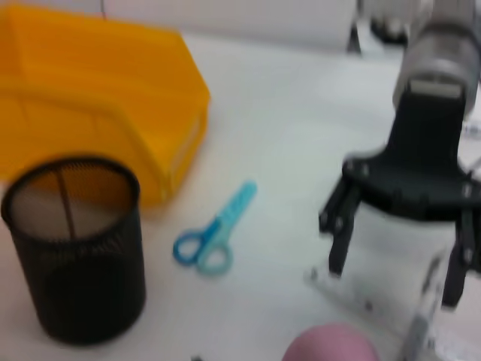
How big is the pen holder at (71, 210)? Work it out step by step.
Real size ≈ 12.8 cm
Edge pixels: (68, 159), (79, 343)
Size in the image = √((79 − 68)² + (343 − 159)²) = 184 px
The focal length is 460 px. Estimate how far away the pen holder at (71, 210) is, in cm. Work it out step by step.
Depth = focal length × real size / size in the image = 460 × 12.8 / 184 = 32.0 cm
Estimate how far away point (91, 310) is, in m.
0.307
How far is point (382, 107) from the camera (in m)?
0.622
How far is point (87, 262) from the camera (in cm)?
27.9
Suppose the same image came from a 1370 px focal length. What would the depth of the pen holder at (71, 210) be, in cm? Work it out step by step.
Depth = focal length × real size / size in the image = 1370 × 12.8 / 184 = 95.3 cm
